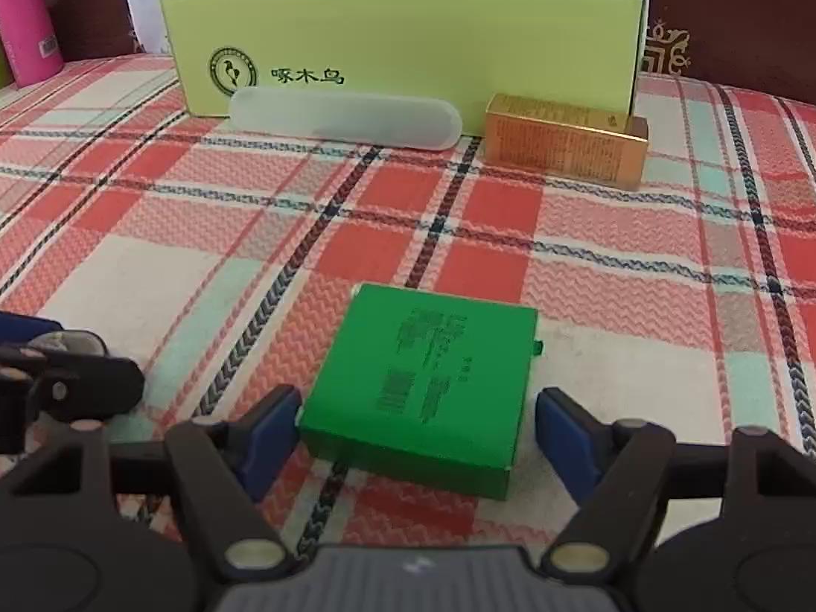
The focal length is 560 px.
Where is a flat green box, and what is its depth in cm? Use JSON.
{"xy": [426, 384], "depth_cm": 14.5}
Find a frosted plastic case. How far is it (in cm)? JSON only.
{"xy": [345, 118], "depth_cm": 29.6}
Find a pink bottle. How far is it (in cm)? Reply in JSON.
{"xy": [18, 3], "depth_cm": 43.6}
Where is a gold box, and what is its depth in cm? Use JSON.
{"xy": [564, 141], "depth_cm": 25.7}
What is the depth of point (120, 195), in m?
0.28
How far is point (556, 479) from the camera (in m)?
0.15
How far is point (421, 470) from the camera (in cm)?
14.3
